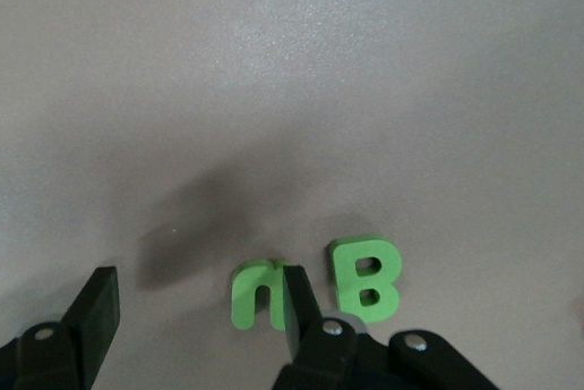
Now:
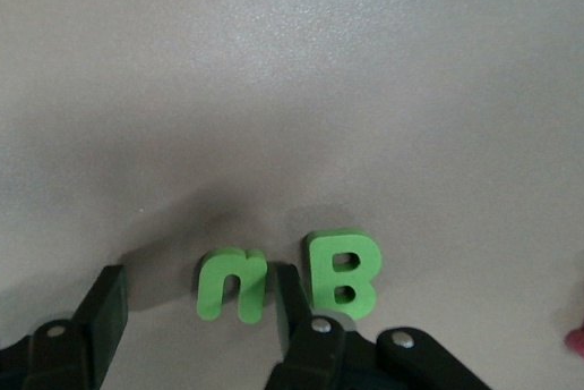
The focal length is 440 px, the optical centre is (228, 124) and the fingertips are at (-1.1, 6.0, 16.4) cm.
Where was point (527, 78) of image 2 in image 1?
[526, 81]
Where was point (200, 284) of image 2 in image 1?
[234, 296]
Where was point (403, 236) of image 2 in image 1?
[420, 238]
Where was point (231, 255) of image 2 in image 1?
[260, 267]
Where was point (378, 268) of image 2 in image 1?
[399, 270]
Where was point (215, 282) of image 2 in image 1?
[247, 294]
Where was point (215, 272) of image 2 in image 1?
[246, 284]
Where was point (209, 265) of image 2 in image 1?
[241, 278]
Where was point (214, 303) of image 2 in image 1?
[248, 313]
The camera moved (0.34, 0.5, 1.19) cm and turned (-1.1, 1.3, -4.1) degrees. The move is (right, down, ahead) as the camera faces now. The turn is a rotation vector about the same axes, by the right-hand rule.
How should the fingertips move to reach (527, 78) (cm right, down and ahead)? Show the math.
In image 1: (526, 81)
Lens distortion: small
Corrected for the turn = (526, 81) rotated by (1.1, -1.3, 4.1) degrees = (515, 94)
Disparity in y = 94 - 78 = 16 px
Pixels from centre = 94 - 124 = -30 px
Depth = (focal length × move down - pixels from centre × move ahead) / disparity = (440 × 0.5 - (-30) × 1.19) / 16 = (220 - (-35.7)) / 16 = 255.7 / 16 = 16.0 cm
Right of the camera = (x - centre x) × depth / focal length = (527 - 228) × 16.0 / 440 = 10.9 cm
Down from the camera = (y - centre y) × depth / focal length = (78 - 124) × 16.0 / 440 = -1.7 cm
From the fingertips = (right, down, depth) - fingertips = (10.9, -1.7, 16.0) - (-1.1, 6.0, 16.4) = (12.0, -7.7, -0.4) cm
Would closing now pinch that exact spot? no
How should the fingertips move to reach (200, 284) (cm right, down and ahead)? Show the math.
In image 1: (234, 296)
Lens distortion: small
Corrected for the turn = (234, 296) rotated by (1.1, -1.3, 4.1) degrees = (212, 286)
Disparity in x = 212 - 200 = 12 px
Pixels from centre = 212 - 228 = -16 px
Depth = (focal length × move right - pixels from centre × move ahead) / disparity = (440 × 0.34 - (-16) × 1.19) / 12 = (149.6 - (-19.04)) / 12 = 168.64 / 12 = 14.1 cm
Right of the camera = (x - centre x) × depth / focal length = (200 - 228) × 14.1 / 440 = -0.9 cm
Down from the camera = (y - centre y) × depth / focal length = (284 - 124) × 14.1 / 440 = 5.1 cm
From the fingertips = (right, down, depth) - fingertips = (-0.9, 5.1, 14.1) - (-1.1, 6.0, 16.4) = (0.2, -0.9, -2.3) cm
Would closing now pinch that exact spot? maybe
